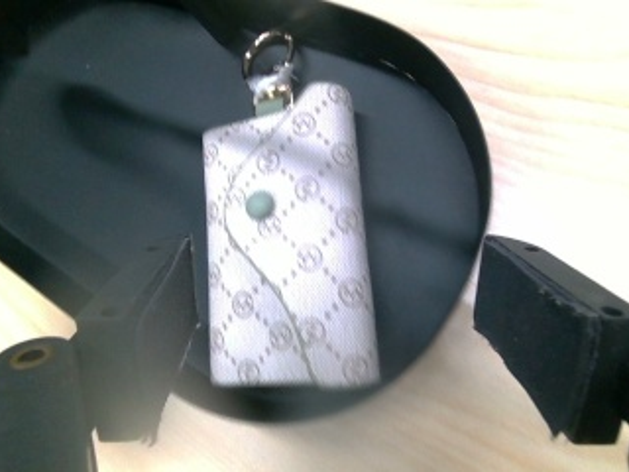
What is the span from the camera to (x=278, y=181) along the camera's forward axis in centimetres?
15.4

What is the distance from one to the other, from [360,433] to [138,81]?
0.195 m

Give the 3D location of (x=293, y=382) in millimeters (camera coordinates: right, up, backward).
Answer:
(-7, -49, -144)

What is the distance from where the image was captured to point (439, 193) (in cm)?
16.0

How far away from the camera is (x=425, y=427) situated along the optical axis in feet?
0.489

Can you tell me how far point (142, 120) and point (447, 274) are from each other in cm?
16.1

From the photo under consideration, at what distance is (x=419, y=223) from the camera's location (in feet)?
0.524

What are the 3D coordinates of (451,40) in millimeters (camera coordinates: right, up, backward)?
(55, 79, -174)

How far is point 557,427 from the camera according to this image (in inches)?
2.94

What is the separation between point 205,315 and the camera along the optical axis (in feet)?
0.586

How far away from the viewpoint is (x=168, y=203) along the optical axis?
0.196m

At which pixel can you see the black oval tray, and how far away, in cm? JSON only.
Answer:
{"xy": [59, 148], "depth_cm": 22.5}

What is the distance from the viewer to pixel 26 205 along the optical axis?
8.85 inches

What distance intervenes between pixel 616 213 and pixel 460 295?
0.057 meters

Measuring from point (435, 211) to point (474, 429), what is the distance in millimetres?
76

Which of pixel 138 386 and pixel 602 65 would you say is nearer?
pixel 138 386

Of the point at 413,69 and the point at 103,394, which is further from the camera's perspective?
the point at 413,69
